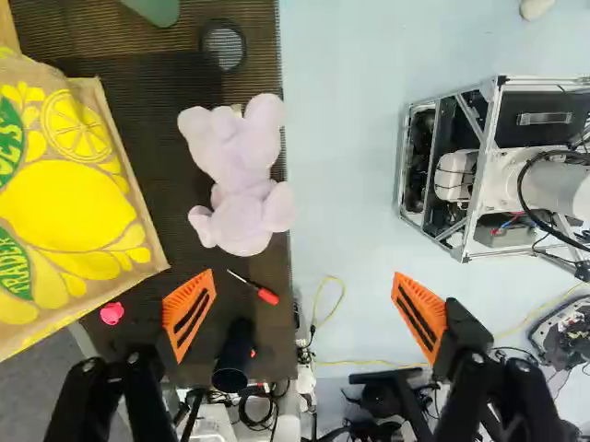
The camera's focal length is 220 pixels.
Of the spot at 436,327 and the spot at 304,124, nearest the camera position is the spot at 436,327.
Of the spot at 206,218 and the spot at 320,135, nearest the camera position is the spot at 206,218.
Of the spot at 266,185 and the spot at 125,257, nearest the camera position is the spot at 266,185.
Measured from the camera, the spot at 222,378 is fifty-three centimetres away.
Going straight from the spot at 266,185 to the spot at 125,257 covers thirty-six centimetres.
